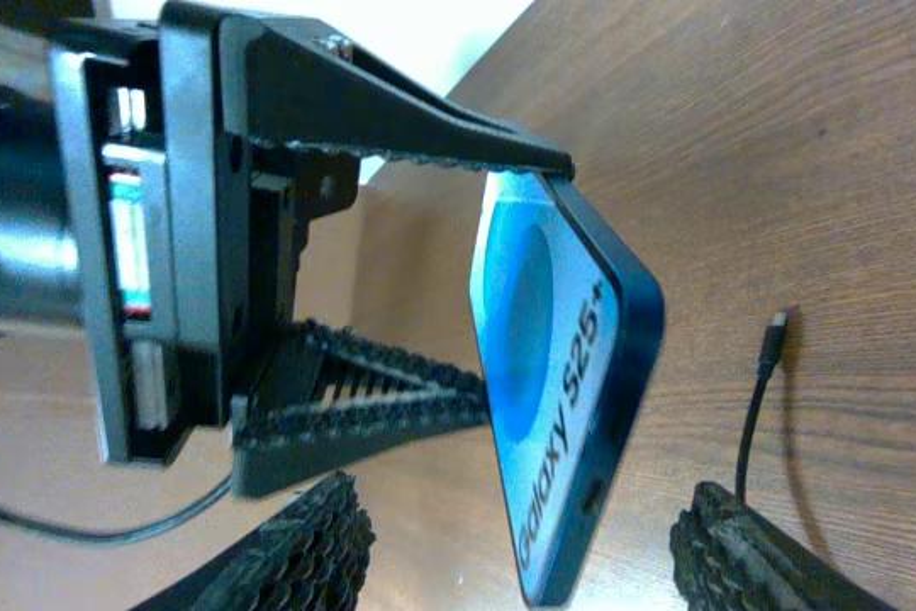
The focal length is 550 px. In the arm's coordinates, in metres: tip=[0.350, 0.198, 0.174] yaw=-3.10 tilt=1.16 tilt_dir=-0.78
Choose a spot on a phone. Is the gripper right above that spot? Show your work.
Phone: pixel (567, 296)
Where the gripper would land: (558, 505)
Error right in the picture ≈ 0.006 m
Error up in the picture ≈ 0.038 m
Picture right, in the arm's axes = (cos(yaw), sin(yaw)) = (cos(-3.10), sin(-3.10)) = (-0.999, -0.042)
Picture up, in the arm's axes = (-sin(yaw), cos(yaw)) = (0.042, -0.999)
Move = error right · picture right + error up · picture up = 0.006 · (-0.999, -0.042) + 0.038 · (0.042, -0.999) = (-0.004, -0.038) m
Target = tip + move = (0.350, 0.198) + (-0.004, -0.038) = (0.346, 0.160) m
Length of the move = √((-0.004)² + (-0.038)²) = 0.038 m
Lined up (within 0.02 m)? 0.038 ≥ 0.02, so no
